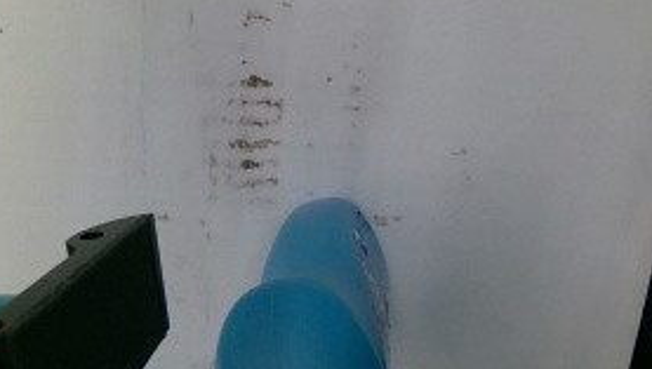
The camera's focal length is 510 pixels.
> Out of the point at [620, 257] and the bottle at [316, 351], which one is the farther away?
the point at [620, 257]
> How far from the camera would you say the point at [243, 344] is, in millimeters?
147 millimeters
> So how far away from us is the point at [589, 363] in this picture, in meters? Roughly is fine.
0.30 meters
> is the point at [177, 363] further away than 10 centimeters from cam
yes
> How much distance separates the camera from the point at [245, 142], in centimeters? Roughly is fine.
29 centimeters
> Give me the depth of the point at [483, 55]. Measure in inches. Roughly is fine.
11 inches
